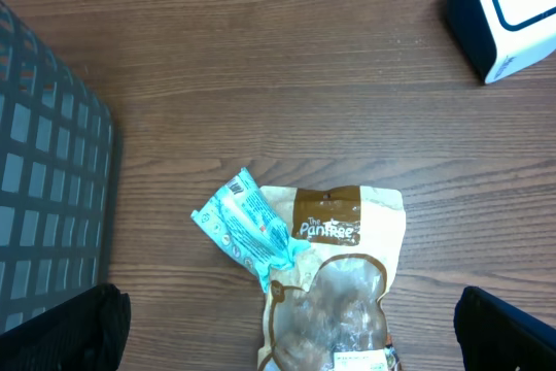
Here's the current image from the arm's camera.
From the end effector fingertips to the teal packet at column 237, row 220 it is 0.244 m.
